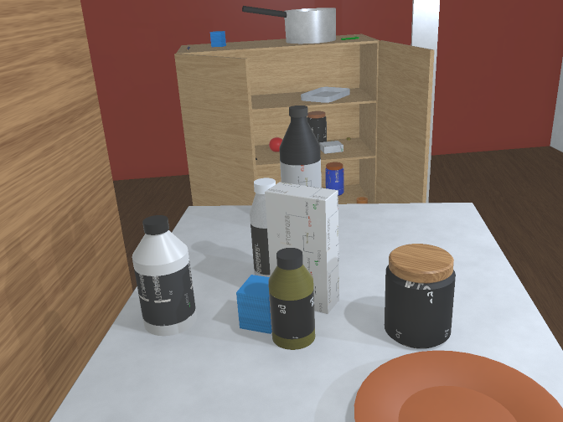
camera range gap the point at [292, 83] over the bottle at pixel [291, 301]	172.6 cm
camera range to the box at pixel [307, 232]	67.7 cm
the jar at pixel [419, 295] distance from viewpoint	60.1 cm
the point at [115, 397] camera distance	58.5 cm
